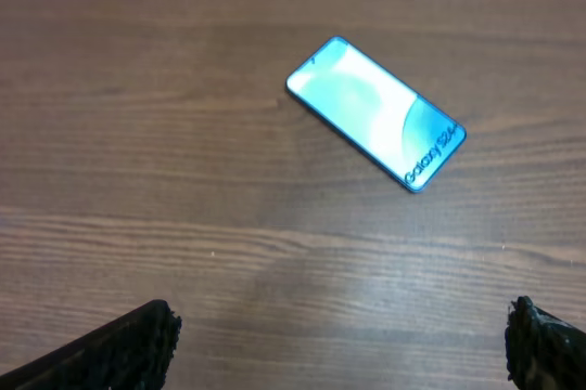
How big is the phone along its longest side? I need it in centimetres.
15.8 cm.

